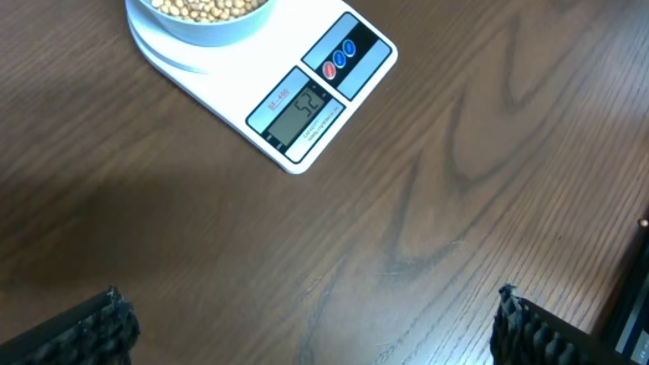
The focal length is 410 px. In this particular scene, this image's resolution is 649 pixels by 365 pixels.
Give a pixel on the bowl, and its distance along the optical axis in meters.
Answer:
[197,35], 0.284 meters

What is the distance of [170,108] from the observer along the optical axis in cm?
33.6

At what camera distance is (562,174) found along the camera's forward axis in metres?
0.371

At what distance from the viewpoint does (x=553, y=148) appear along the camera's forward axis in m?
0.377

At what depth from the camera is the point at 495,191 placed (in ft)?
1.172

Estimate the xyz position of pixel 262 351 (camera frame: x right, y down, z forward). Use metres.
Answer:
(-0.045, 0.125, 0.297)

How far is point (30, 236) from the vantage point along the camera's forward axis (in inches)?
11.62

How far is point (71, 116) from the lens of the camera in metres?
0.323

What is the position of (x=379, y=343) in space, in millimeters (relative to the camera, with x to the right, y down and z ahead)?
(42, 123, 311)

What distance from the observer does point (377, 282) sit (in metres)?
0.322

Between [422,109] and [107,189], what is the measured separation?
274 mm

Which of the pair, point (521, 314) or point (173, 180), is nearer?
point (521, 314)

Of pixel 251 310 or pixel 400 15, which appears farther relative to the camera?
pixel 400 15

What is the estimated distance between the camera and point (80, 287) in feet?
0.955

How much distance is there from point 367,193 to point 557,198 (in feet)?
0.574

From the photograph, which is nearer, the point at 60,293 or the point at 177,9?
the point at 60,293

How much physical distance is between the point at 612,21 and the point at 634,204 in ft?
0.656

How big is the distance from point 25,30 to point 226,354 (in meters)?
0.320
